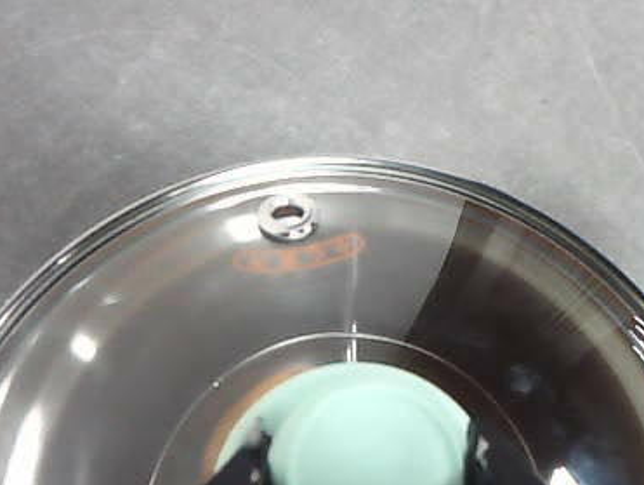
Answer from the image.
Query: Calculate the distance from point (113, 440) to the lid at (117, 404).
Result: 0.8 cm.
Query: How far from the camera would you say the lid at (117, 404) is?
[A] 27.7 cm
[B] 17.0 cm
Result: B
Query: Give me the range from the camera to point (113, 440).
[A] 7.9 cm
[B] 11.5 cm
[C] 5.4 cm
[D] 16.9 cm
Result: D
